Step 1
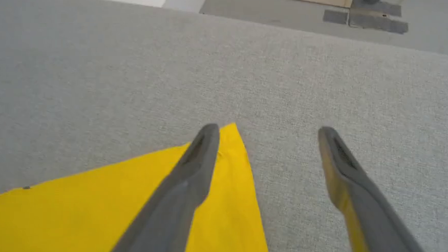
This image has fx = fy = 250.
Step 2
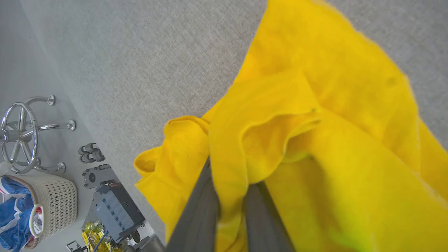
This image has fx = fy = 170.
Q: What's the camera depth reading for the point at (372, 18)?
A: 86 mm
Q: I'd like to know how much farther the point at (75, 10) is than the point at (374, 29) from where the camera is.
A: 72 mm
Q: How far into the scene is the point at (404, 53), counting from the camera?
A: 82 mm
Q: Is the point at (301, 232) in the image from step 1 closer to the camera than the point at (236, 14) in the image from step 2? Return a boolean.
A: False
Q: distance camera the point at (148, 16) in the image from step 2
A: 131 mm
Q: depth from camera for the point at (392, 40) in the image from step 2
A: 83 mm
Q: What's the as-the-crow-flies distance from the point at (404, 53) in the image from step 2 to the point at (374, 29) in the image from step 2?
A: 18 mm
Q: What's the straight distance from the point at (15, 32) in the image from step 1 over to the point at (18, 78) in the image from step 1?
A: 95 mm
